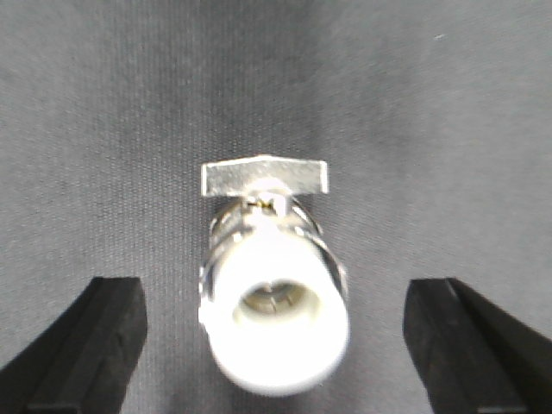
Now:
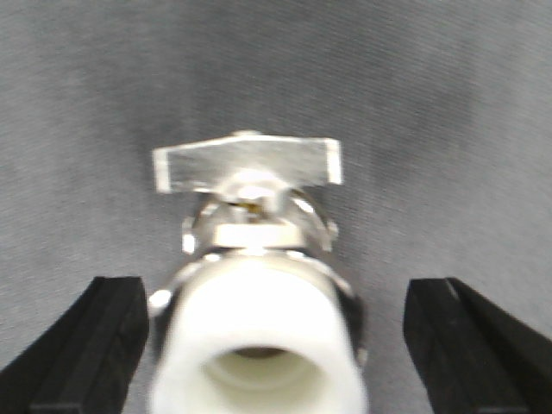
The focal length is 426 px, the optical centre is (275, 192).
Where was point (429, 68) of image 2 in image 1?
[390, 118]
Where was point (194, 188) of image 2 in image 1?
[225, 192]
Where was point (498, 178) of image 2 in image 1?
[442, 201]
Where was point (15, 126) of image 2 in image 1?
[74, 150]
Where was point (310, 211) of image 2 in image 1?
[304, 218]
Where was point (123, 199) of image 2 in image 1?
[154, 211]
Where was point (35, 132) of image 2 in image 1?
[89, 156]
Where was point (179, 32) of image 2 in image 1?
[208, 85]
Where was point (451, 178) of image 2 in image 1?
[407, 201]
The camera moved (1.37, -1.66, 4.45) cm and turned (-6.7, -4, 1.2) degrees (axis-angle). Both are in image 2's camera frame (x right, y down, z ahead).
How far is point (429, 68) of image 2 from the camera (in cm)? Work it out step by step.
Match in image 1: (390, 118)
Lens distortion: small
With the camera's turn undone = (390, 118) rotated by (6.7, 4, -1.2) degrees = (424, 60)
Shift in y = 60 - 68 = -8 px, too small to triangulate
Depth by eye ≈ 15.0 cm
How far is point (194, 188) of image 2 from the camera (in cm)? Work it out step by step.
Match in image 1: (225, 192)
Lens distortion: small
With the camera's turn undone = (225, 192) rotated by (6.7, 4, -1.2) degrees = (254, 143)
Shift in x = 254 - 194 = 60 px
Pixels from centre = 254 - 275 = -21 px
Depth = (focal length * move right - pixels from centre * move ahead) / shift = (426 * 1.37 - (-21) * 4.45) / 60 = (583.62 - (-93.45)) / 60 = 677.07 / 60 = 11.3 cm
